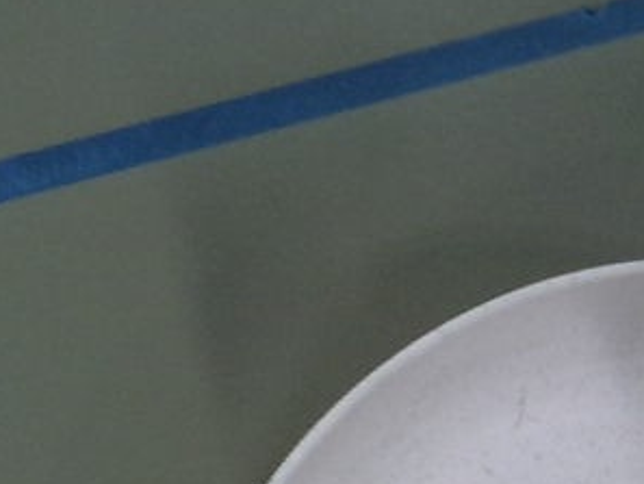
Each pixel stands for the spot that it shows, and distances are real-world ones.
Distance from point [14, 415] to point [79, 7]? I get 3.6 in.
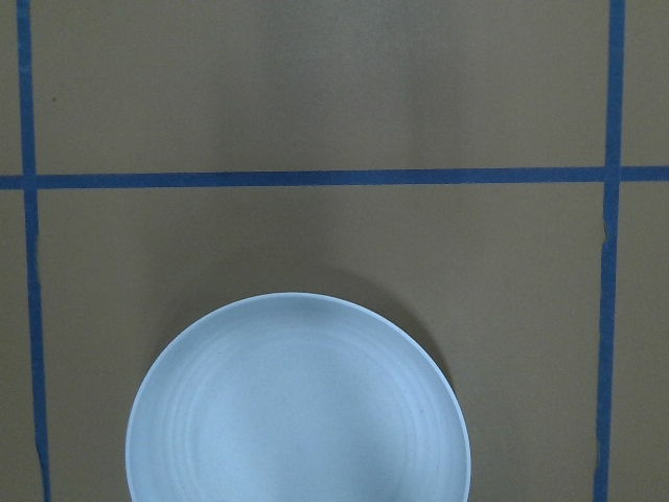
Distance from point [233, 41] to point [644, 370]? I get 14.2 in.
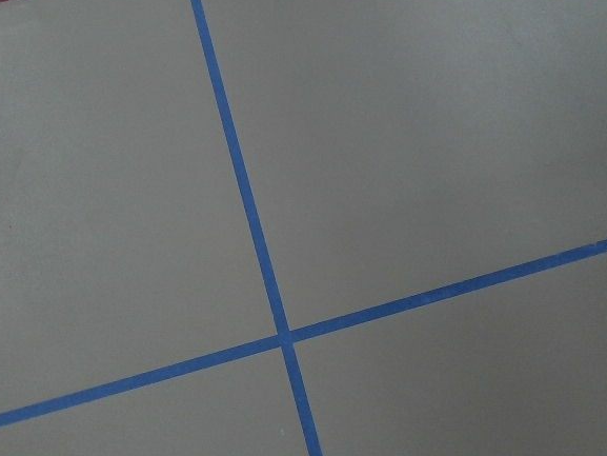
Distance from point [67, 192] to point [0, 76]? I get 5.7 in.
